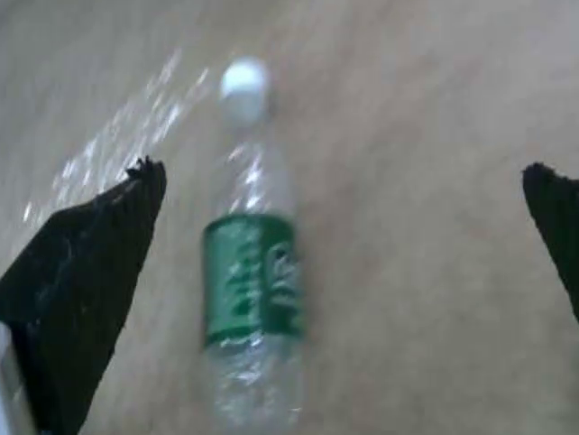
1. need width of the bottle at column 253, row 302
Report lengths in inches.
2.1
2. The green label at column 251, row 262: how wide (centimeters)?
5.4
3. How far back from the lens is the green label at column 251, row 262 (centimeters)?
24.7
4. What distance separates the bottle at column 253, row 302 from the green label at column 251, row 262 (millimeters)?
17
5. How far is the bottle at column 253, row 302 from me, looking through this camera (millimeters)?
240
